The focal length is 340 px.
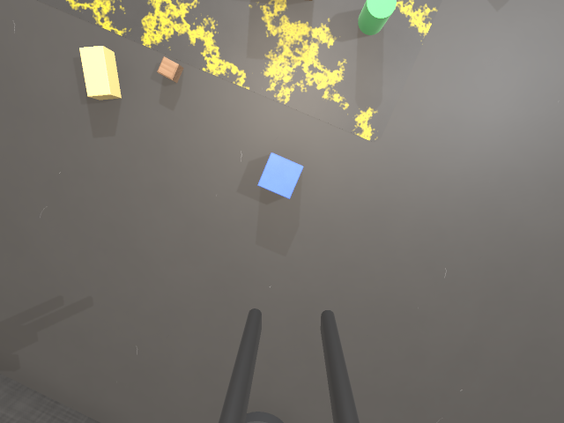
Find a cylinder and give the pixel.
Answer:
[375, 15]

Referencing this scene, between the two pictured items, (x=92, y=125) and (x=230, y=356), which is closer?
(x=92, y=125)

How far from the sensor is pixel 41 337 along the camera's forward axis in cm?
46.6

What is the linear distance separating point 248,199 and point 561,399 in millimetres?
509

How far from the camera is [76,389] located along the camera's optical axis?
47.8 cm

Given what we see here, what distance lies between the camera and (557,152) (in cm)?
39.8

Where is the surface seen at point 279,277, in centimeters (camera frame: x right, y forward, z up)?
(-0.2, 43.9, -8.6)

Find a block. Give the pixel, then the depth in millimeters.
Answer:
(100, 72), 381 millimeters

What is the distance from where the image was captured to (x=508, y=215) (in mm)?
413

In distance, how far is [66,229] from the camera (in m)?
0.439

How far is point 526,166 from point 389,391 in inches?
13.53

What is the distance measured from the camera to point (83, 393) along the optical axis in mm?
478

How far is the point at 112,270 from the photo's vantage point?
0.446m

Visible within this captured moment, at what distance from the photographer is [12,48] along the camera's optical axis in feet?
1.327

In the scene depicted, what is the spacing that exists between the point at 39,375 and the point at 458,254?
593 millimetres

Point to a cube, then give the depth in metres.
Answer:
[280, 175], 0.377 metres

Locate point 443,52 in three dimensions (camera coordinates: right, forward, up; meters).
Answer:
(0.189, 0.385, 0.185)

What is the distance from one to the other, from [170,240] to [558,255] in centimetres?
49.7
